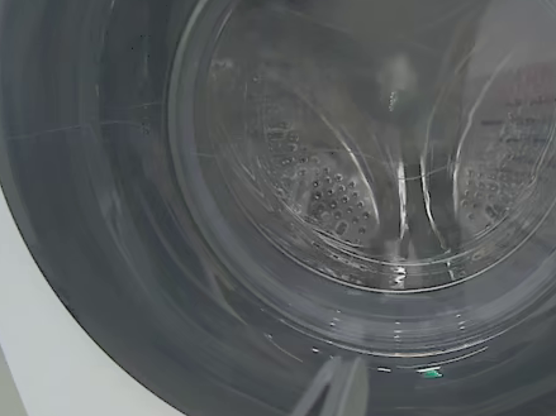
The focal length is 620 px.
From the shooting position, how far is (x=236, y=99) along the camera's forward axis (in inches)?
14.69

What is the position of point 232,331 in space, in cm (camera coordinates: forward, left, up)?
(38.3, 2.5, -7.3)

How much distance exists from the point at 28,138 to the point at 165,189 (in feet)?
0.214

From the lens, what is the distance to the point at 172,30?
1.111ft

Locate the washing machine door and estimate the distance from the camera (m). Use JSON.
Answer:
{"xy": [70, 197], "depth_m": 0.348}

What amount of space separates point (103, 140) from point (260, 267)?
0.362 feet

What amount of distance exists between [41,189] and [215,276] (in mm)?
97

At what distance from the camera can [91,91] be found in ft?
1.110

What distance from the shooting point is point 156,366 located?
37.2 cm

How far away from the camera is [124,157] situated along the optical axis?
352mm

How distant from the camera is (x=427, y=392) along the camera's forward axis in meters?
0.384

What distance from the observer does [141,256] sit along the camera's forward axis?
0.363 m

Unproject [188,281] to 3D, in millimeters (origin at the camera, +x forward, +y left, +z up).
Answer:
(375, 47, -42)

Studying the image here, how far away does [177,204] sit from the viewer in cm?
37.0

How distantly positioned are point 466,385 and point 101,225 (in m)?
0.224
